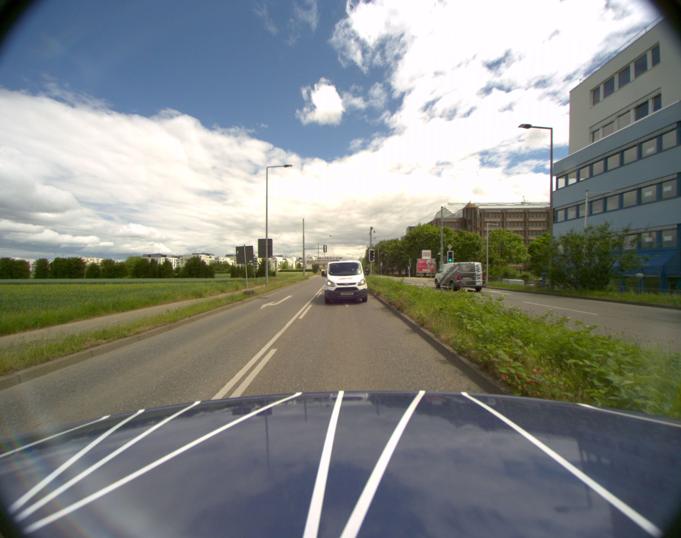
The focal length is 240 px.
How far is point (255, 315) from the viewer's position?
9024 millimetres

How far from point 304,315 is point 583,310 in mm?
10570

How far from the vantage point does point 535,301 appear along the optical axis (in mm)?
11653

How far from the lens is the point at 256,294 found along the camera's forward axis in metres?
14.0

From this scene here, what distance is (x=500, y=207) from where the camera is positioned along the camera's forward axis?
262 ft

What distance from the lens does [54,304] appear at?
1507 centimetres

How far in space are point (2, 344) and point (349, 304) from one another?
1237 centimetres

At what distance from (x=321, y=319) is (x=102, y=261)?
75005 millimetres

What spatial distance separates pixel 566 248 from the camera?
1340 cm

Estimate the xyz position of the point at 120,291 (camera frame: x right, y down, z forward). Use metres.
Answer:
(-19.63, 1.79, 21.19)

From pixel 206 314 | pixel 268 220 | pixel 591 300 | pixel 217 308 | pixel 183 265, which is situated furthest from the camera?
pixel 183 265

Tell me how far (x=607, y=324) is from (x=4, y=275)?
10299 cm

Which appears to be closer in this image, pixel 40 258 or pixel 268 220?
pixel 268 220

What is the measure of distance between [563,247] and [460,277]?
18.0 feet

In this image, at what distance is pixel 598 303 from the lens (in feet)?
34.8

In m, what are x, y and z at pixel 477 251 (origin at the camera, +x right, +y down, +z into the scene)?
(29.12, -4.30, 51.28)

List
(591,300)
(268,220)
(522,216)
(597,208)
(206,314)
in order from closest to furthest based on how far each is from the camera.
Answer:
(206,314), (591,300), (268,220), (597,208), (522,216)

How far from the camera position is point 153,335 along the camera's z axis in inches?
239

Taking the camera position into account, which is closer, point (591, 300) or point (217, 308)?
point (217, 308)

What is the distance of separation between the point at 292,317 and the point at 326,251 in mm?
36190

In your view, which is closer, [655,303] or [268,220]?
[655,303]

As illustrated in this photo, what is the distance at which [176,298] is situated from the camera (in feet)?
60.8

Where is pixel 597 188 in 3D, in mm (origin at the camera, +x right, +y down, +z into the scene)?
(23989, -7811, 22435)
